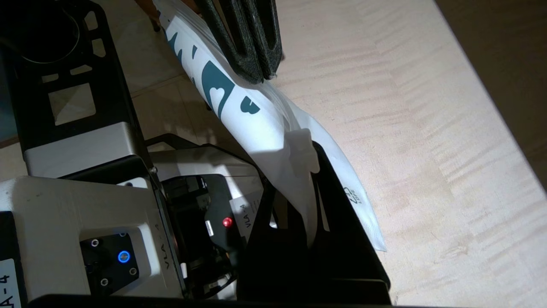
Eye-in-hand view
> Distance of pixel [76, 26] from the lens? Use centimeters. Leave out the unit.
40.5
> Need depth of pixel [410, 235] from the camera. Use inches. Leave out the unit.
9.5
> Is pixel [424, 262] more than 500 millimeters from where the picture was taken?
No.
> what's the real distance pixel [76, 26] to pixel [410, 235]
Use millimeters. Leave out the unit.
516
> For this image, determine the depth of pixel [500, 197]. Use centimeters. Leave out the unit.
24.8
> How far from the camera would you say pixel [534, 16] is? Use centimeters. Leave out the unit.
28.4
